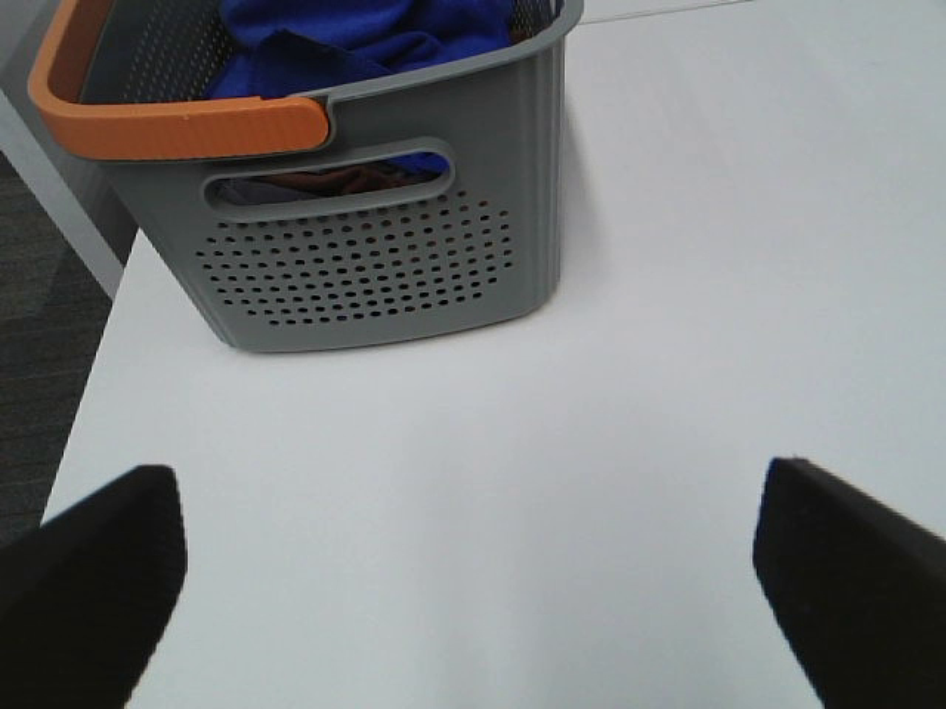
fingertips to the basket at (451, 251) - 29.1 cm
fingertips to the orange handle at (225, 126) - 24.7 cm
